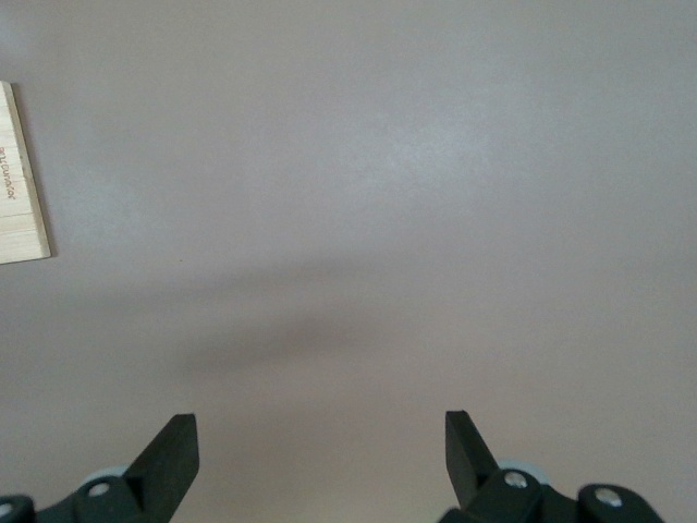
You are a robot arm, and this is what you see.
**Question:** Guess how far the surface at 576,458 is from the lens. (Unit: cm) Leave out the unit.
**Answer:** 62.7

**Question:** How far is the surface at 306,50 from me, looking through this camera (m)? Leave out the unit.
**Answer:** 0.547

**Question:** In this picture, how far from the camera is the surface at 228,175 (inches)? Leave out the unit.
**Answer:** 22.6

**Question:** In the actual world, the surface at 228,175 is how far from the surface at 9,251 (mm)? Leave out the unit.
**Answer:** 325

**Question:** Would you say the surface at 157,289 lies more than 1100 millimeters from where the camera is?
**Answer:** No.

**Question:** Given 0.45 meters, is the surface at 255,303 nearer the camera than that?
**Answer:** No.

